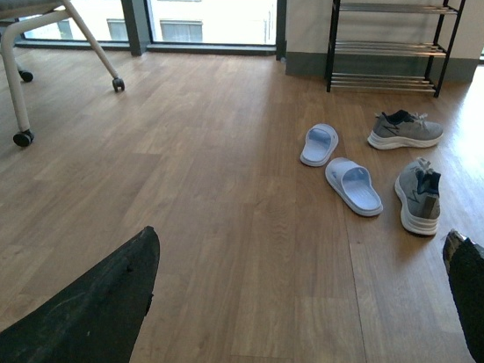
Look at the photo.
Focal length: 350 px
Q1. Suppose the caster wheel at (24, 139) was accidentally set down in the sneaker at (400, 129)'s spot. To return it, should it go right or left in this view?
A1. left

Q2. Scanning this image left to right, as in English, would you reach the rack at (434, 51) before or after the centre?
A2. after

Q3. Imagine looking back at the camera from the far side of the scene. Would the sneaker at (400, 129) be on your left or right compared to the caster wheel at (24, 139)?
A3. left

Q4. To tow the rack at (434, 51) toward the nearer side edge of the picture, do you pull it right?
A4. yes

